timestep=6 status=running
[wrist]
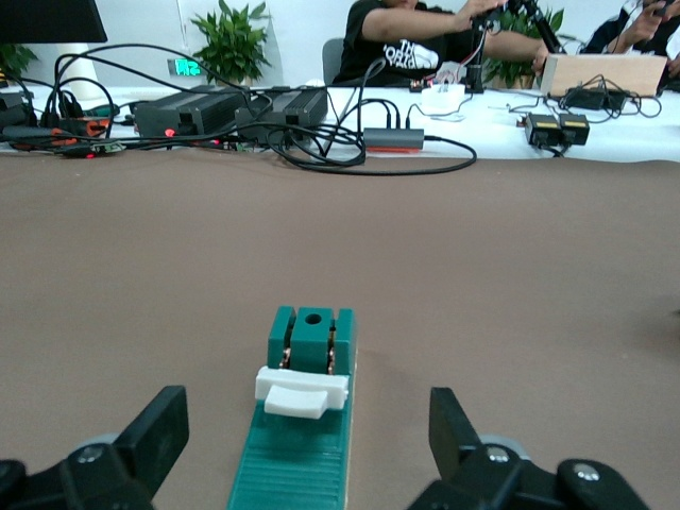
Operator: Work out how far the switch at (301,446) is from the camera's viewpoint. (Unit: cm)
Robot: The switch at (301,446) appears at a camera distance of 17.0 centimetres.
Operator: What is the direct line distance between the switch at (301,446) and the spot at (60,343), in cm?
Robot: As the crow flies, the switch at (301,446) to the spot at (60,343) is 20.0 centimetres.
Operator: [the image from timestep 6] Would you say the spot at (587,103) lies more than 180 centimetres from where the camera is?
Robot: no
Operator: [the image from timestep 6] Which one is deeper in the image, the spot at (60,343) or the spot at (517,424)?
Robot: Of the spot at (517,424) and the spot at (60,343), the more remote from the camera is the spot at (60,343).
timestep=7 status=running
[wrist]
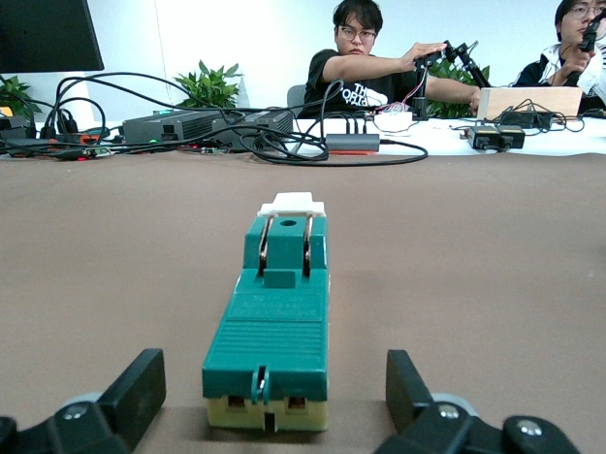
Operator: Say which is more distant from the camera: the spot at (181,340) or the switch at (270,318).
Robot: Given the spot at (181,340) and the switch at (270,318), the farther one from the lens is the spot at (181,340).
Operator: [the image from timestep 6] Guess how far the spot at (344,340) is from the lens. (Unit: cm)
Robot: The camera's distance to the spot at (344,340) comes out to 20.0 centimetres.
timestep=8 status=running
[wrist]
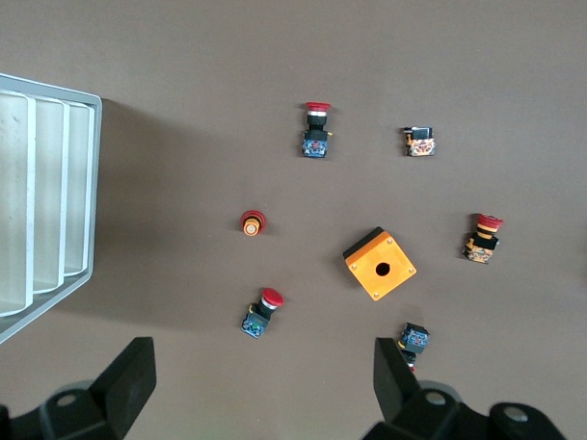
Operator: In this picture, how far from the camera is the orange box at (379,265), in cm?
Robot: The distance between the lens and the orange box at (379,265) is 55.8 centimetres.
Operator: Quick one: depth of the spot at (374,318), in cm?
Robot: The range from the camera to the spot at (374,318) is 63.9 centimetres.
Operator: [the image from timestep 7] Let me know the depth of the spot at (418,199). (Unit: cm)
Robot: In camera coordinates, the spot at (418,199) has a depth of 39.7 centimetres.
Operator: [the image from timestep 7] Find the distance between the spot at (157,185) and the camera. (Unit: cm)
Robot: The spot at (157,185) appears at a camera distance of 46.9 centimetres.
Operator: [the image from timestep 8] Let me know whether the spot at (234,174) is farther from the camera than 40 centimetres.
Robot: yes
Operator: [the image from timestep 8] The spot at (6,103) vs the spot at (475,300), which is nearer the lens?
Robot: Out of the spot at (6,103) and the spot at (475,300), closest to the camera is the spot at (6,103).
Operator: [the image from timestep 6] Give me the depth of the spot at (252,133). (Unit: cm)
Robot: The image puts the spot at (252,133) at a depth of 65.1 centimetres.
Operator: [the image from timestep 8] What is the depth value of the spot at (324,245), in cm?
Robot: The spot at (324,245) appears at a camera distance of 60.8 centimetres.
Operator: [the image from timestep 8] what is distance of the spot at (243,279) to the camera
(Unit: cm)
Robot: The camera is separated from the spot at (243,279) by 61.7 centimetres.
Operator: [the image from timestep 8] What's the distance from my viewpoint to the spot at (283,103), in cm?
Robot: The distance between the lens and the spot at (283,103) is 55.8 centimetres.
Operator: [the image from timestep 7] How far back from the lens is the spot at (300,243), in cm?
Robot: In camera coordinates, the spot at (300,243) has a depth of 18.6 centimetres.
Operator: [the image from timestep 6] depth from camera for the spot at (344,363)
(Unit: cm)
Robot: The depth at the spot at (344,363) is 20.2 centimetres.
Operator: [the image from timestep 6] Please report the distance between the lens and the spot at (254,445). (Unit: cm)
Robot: The camera sees the spot at (254,445) at a depth of 17.1 centimetres.
